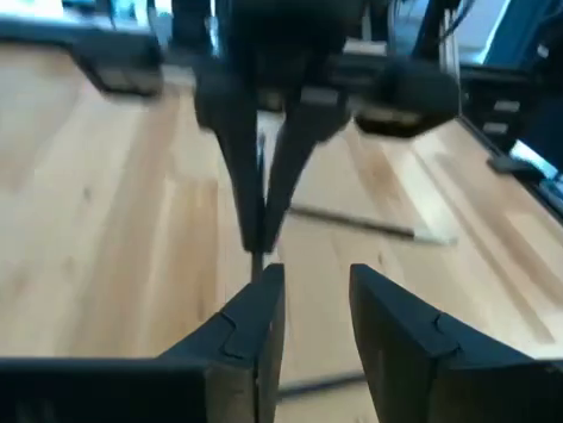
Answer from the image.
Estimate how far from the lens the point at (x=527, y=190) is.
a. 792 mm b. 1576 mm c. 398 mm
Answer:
c.
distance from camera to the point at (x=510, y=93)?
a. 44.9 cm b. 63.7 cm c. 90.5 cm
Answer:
b.
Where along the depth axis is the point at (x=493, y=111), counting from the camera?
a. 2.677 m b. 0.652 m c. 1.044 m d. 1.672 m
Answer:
b.
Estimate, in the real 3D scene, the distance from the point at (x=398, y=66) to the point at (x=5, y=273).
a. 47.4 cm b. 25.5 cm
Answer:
b.
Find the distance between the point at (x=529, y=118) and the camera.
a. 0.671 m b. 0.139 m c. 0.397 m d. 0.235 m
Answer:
a.
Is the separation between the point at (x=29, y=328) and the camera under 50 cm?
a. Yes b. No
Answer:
a.
